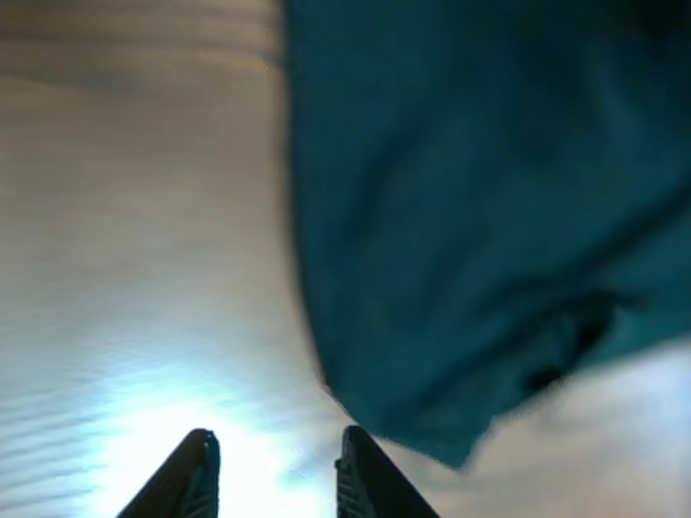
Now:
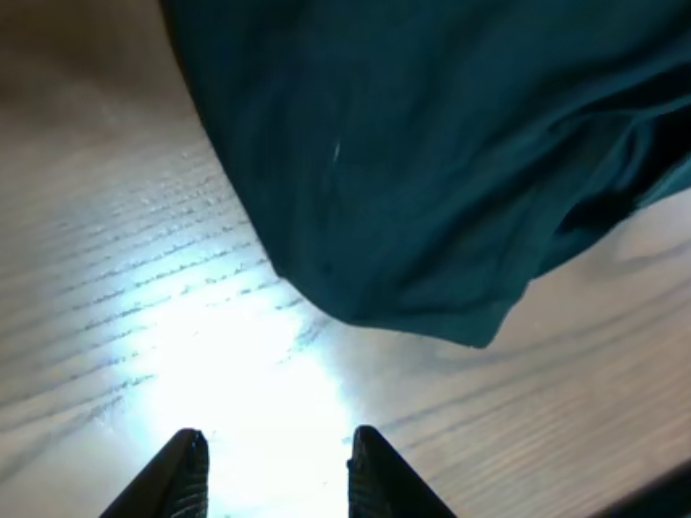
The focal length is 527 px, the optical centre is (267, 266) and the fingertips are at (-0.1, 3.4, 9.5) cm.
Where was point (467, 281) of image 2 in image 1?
[453, 414]
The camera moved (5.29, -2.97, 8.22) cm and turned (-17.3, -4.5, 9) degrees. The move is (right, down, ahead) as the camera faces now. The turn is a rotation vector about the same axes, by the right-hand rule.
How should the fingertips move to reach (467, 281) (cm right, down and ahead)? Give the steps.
Match in image 1: (453, 414)
Lens distortion: small
Corrected for the turn = (453, 414) rotated by (17.3, 4.5, -9) degrees = (503, 220)
Parallax in y = 220 - 281 = -61 px
Pixels from centre = 220 - 266 = -46 px
Depth = (focal length · move down - pixels from centre · move ahead) / parallax = (527 · (-2.97) - (-46) · 8.22) / (-61) = (-1565.19 - (-378.12)) / (-61) = -1187.07 / (-61) = 19.5 cm
Right of the camera = (x - centre x) · depth / focal length = (467 - 267) · 19.5 / 527 = 7.4 cm
Down from the camera = (y - centre y) · depth / focal length = (281 - 266) · 19.5 / 527 = 0.6 cm
Offset = (right, down, depth) - fingertips = (7.4, 0.6, 19.5) - (-0.1, 3.4, 9.5) = (7.5, -2.8, 10.0) cm
Between the fingers? no
